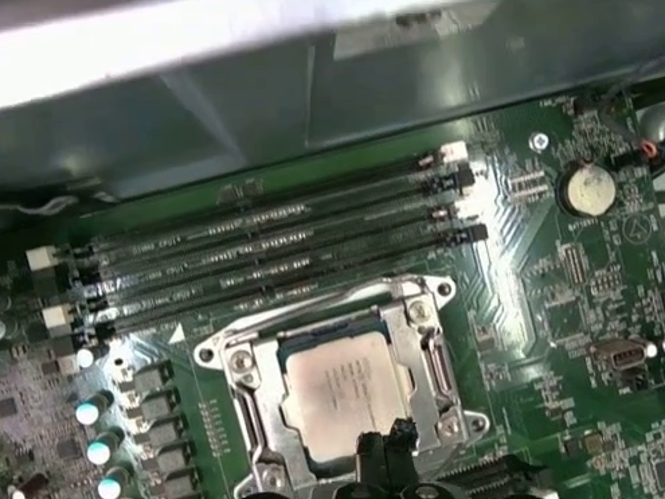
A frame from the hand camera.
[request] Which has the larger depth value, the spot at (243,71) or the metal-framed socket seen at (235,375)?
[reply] metal-framed socket seen at (235,375)
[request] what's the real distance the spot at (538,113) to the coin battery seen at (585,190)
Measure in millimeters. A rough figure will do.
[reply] 36
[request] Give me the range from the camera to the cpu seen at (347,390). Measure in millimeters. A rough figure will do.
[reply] 201
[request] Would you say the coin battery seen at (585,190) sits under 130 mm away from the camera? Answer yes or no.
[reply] No.
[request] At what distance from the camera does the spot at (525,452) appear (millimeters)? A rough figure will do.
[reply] 214
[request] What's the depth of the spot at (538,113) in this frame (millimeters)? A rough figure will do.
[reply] 212
